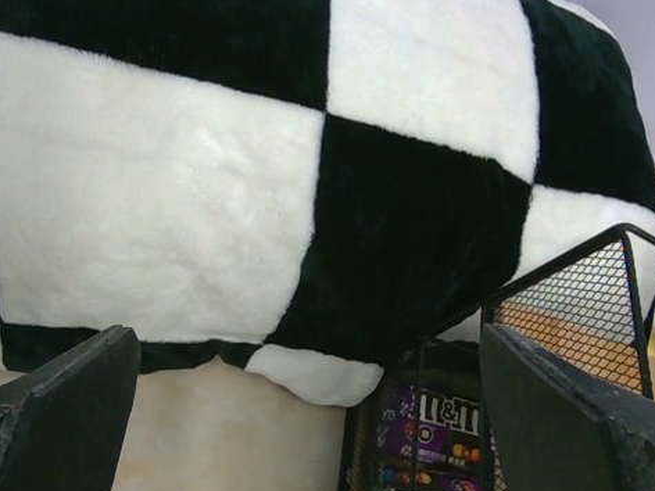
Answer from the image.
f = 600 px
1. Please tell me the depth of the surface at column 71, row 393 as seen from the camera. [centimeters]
10.5 centimeters
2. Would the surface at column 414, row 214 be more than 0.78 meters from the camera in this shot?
no
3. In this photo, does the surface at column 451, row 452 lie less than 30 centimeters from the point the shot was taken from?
no
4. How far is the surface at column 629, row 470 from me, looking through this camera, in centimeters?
8.2 centimeters
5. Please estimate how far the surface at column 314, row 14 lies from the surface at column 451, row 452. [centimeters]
30.0 centimeters
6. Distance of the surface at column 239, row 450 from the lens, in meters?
0.386 meters
